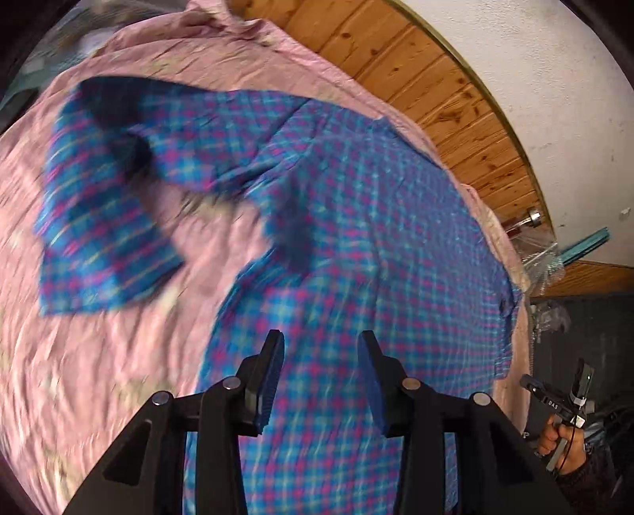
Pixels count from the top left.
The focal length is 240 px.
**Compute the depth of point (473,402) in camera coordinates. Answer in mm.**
60 millimetres or so.

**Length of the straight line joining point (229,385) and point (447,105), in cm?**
They're about 61.3 centimetres apart.

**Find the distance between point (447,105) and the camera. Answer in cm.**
Estimated at 39.5 centimetres.

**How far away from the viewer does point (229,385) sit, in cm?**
Around 7.1 centimetres.

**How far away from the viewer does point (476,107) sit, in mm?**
It's 372 millimetres away.

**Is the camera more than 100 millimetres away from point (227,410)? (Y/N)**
N.

